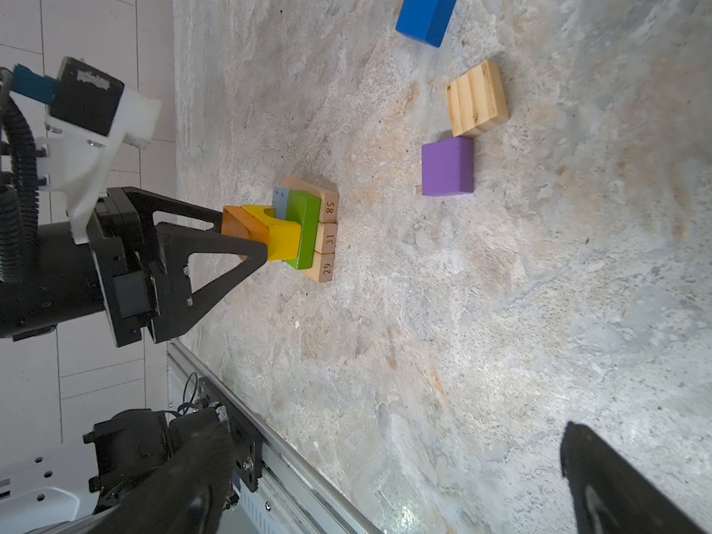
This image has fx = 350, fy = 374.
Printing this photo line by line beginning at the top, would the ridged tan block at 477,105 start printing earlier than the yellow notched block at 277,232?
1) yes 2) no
1
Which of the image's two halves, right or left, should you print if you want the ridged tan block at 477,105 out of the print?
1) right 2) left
2
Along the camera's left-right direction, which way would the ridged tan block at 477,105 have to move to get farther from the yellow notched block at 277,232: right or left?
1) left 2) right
2
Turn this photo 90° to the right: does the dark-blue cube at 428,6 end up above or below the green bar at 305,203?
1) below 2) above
1
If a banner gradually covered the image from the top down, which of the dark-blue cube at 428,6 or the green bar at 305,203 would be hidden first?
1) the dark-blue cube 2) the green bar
1
